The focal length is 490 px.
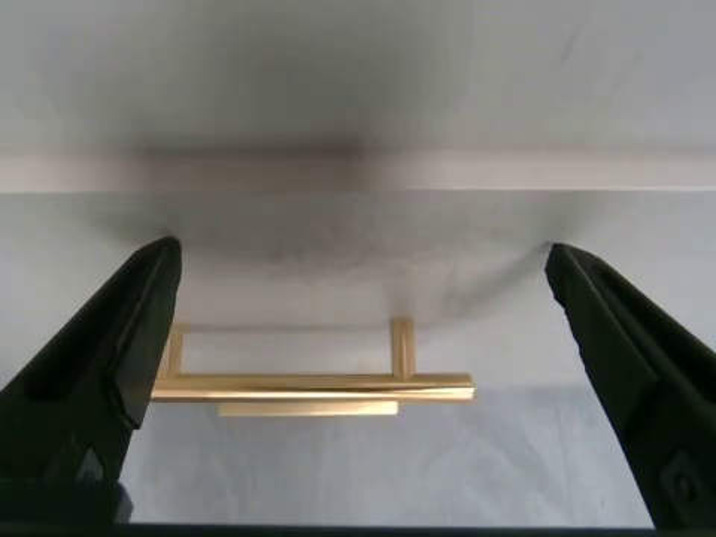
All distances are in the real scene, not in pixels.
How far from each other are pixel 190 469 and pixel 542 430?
448mm

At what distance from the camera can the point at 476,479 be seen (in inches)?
24.04

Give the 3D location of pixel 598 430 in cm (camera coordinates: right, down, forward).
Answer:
(30.4, 20.5, 63.3)

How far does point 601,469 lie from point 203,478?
1.636 ft

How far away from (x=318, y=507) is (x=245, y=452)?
0.114 meters

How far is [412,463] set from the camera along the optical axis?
2.012 feet

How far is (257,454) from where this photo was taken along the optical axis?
61.7 centimetres

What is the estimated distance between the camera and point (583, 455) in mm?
624

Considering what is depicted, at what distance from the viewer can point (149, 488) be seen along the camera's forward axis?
601mm

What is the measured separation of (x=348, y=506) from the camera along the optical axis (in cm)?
59.7

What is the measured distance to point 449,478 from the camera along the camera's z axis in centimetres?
61.0

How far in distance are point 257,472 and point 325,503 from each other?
0.094 metres

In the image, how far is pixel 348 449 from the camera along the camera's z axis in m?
0.618

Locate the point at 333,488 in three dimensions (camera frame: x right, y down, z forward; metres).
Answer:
(-0.031, 0.273, 0.604)
